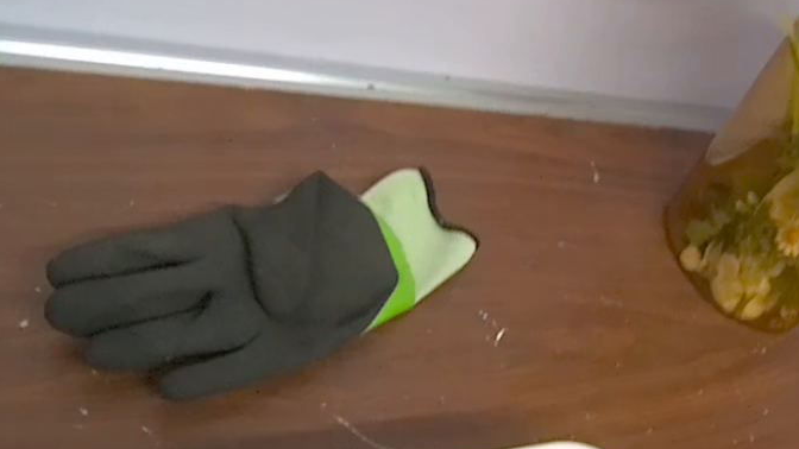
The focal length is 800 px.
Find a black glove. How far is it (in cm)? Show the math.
Position in the image: (213, 303)
Opposite edges: (86, 339), (390, 246)
Apparent size = sqrt((390 - 86)^2 + (339 - 246)^2) = 318 px
Actual size ≈ 16.9 cm
Depth = focal length * actual size / apparent size = 800 * 16.9 / 318 = 42.5 cm
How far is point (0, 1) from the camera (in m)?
0.464
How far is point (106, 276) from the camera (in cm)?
39.4
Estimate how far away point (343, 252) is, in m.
0.463
